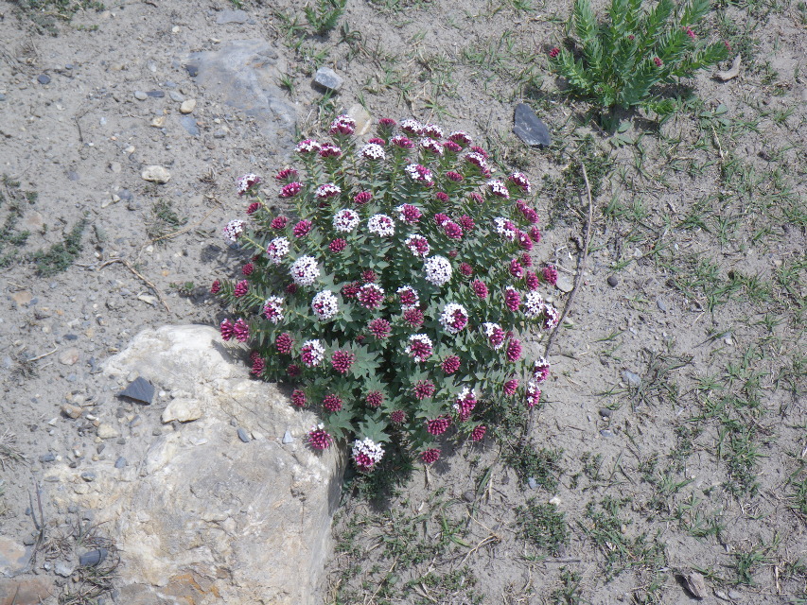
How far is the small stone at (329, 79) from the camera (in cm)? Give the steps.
Edge pixels: (314, 73), (342, 85)
Actual size: about 4.6 cm
Apparent size = sqrt((342 - 314)^2 + (85 - 73)^2) = 30 px
Focal length: about 1440 px
Depth = focal length * actual size / apparent size = 1440 * 4.6 / 30 = 220.8 cm
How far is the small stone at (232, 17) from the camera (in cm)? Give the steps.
Edge pixels: (216, 18), (249, 17)
Actual size: about 5.2 cm
Apparent size = sqrt((249 - 216)^2 + (18 - 17)^2) = 33 px
Depth = focal length * actual size / apparent size = 1440 * 5.2 / 33 = 226.9 cm
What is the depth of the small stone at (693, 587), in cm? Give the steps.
Edge pixels: (691, 571), (699, 599)
Actual size: about 3.5 cm
Apparent size = sqrt((699 - 691)^2 + (599 - 571)^2) = 29 px
Depth = focal length * actual size / apparent size = 1440 * 3.5 / 29 = 173.8 cm
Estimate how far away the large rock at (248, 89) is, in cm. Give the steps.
Edge pixels: (237, 39), (271, 139)
Actual size: about 16.2 cm
Apparent size = sqrt((271 - 237)^2 + (139 - 39)^2) = 106 px
Depth = focal length * actual size / apparent size = 1440 * 16.2 / 106 = 220.1 cm
